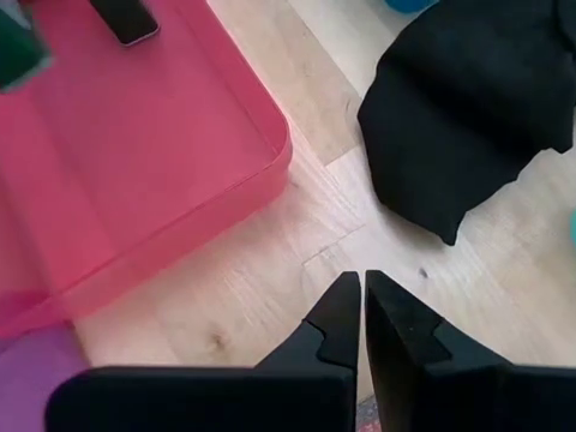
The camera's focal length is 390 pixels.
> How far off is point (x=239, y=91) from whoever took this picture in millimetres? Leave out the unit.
268
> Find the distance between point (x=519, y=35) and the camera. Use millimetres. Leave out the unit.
204
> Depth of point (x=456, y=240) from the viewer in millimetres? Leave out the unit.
228
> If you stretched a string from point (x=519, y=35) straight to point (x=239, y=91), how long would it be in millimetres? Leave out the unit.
174
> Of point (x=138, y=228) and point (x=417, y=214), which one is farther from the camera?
point (x=138, y=228)
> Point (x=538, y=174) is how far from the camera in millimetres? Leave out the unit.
231
